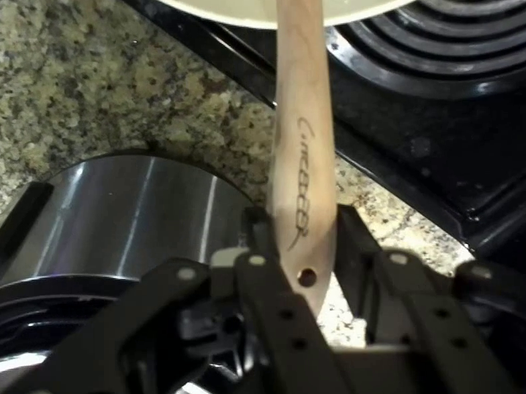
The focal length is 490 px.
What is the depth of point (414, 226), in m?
0.453
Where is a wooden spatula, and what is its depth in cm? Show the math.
Pixel: (302, 195)
Edges: (275, 133), (332, 133)
Size in the image = 332 - 275 = 57 px
Real size ≈ 1.9 cm
Depth = focal length × real size / size in the image = 490 × 1.9 / 57 = 16.3 cm
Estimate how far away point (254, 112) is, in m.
0.400
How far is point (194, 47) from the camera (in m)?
0.311
